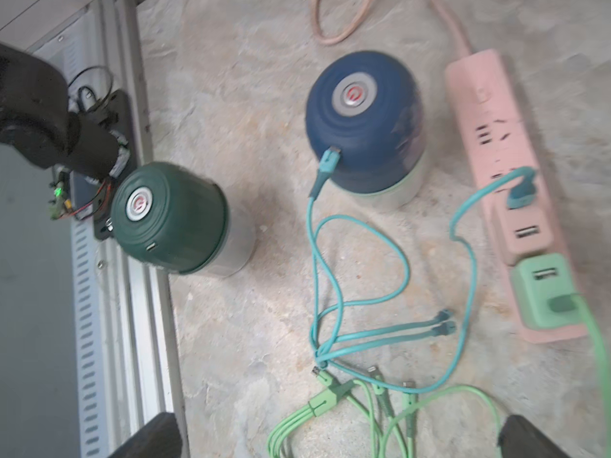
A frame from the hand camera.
Which way would a fan aimed from the green connector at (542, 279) at the dark green grinder push the air, left or right as seen by the camera? Format: JSON
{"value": "left"}
If you trim the photo inward from its left edge, which gets cut off first, the pink adapter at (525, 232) or the dark green grinder? Format: JSON
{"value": "the dark green grinder"}
To move the pink adapter away from the middle of the image, do I slide it left or right? Format: JSON
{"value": "right"}
